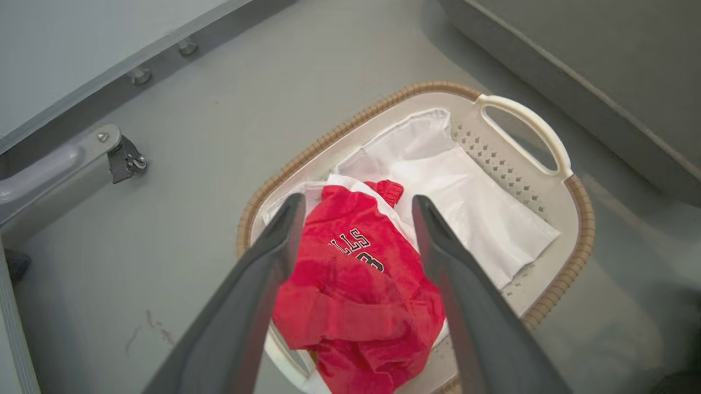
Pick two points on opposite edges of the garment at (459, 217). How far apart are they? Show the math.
Actual size ≈ 21.1 cm
Edge pixels: (382, 133), (513, 275)
Size in the image = sqrt((513 - 382)^2 + (275 - 133)^2) = 193 px
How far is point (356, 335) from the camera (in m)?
0.202
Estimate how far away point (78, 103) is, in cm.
46.3
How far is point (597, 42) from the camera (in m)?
0.283
